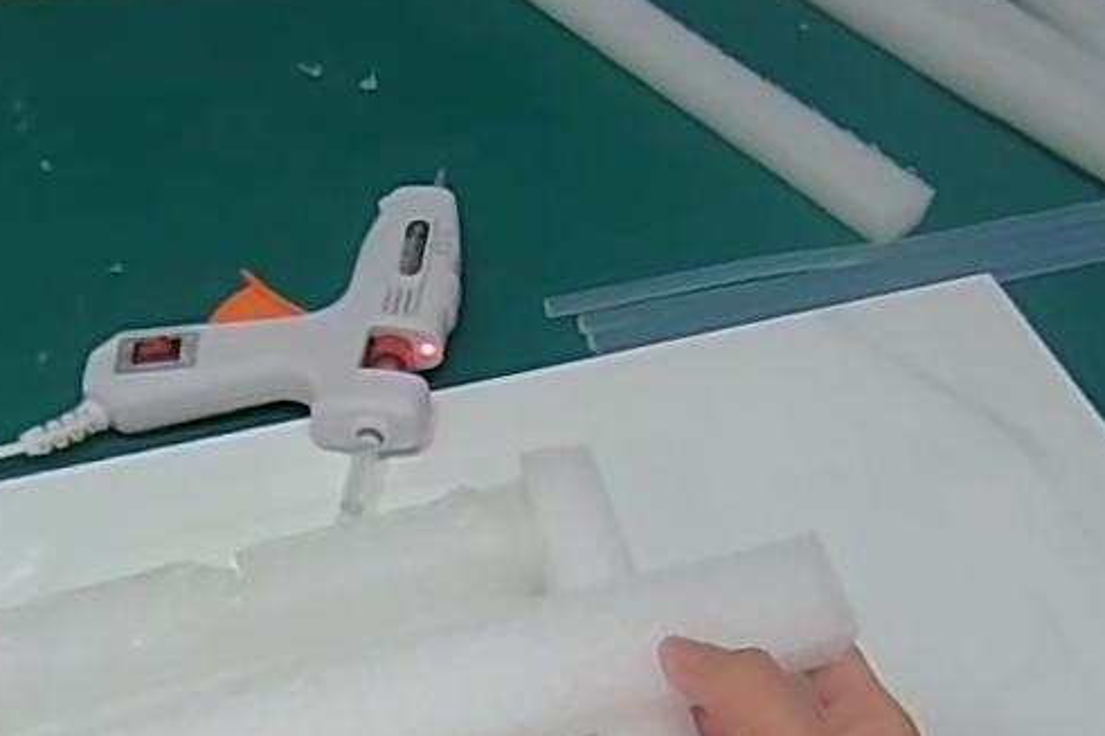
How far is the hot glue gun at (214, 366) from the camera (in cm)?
43.9
